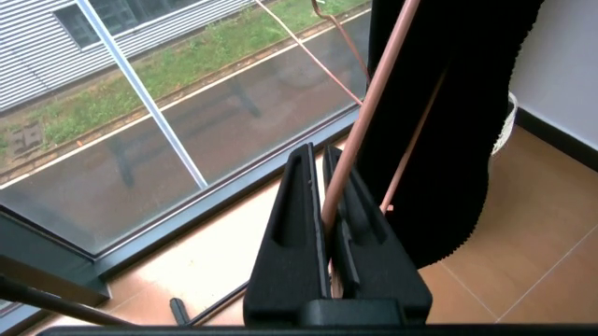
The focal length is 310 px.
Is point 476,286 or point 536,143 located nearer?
point 476,286

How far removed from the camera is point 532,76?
4.193ft

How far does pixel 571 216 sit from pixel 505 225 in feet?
0.840

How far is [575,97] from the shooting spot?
1187 mm

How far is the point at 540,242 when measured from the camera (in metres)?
1.153

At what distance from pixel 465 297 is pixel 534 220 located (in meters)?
0.453

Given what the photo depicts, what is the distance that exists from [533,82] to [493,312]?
95.8 centimetres

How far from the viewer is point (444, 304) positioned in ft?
3.476

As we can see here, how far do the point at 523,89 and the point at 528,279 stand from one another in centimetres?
81.3

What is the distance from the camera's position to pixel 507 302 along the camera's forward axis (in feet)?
3.417

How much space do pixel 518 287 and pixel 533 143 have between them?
73.0cm

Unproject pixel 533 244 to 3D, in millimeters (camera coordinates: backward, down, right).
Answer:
(-1151, 288, 902)

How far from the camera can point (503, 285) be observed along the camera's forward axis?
1.078m

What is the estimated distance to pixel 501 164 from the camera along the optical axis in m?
1.375

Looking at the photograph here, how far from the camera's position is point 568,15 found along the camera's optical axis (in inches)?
42.00

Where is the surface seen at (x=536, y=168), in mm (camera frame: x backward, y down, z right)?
(-1345, -1, 1071)

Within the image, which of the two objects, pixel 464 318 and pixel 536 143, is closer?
pixel 464 318

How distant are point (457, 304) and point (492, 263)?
220 millimetres

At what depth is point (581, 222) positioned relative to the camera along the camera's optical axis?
1178mm

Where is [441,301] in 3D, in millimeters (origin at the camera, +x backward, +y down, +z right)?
(-1065, 470, 510)
